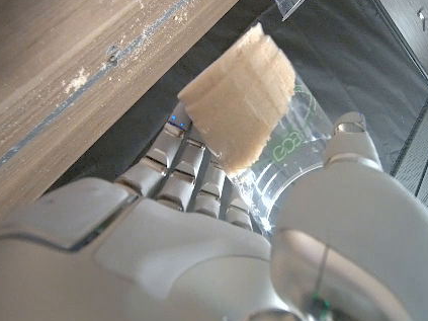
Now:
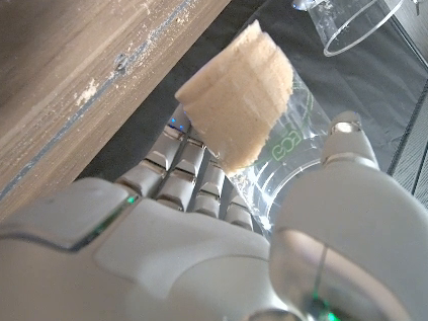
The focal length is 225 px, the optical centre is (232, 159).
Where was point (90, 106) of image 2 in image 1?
[81, 96]
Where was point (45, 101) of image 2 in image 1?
[29, 85]
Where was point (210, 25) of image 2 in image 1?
[213, 27]
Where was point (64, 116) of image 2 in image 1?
[52, 103]
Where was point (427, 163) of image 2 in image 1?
[427, 177]
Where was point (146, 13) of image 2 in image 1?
[139, 7]
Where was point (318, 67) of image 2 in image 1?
[318, 75]
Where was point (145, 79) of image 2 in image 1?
[141, 74]
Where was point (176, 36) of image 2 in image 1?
[175, 34]
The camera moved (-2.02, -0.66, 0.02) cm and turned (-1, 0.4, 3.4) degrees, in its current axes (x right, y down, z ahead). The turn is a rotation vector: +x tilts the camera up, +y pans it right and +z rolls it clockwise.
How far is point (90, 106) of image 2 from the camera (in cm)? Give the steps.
Same point in image 1: (81, 96)
Lens distortion: small
Corrected for the turn = (81, 96) rotated by (1, -0.4, -3.4) degrees = (74, 101)
Shift in x = 74 - 90 = -16 px
Pixels from centre = 74 - 232 = -158 px
Depth = (focal length · move right - pixels from centre · move ahead) / shift = (225 · (-2.02) - (-158) · 0.02) / (-16) = (-454.5 - (-3.16)) / (-16) = -451.34 / (-16) = 28.2 cm
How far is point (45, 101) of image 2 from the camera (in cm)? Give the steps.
Same point in image 1: (29, 85)
Lens distortion: small, but non-square pixels can throw off triangulation
Depth ≈ 18.9 cm
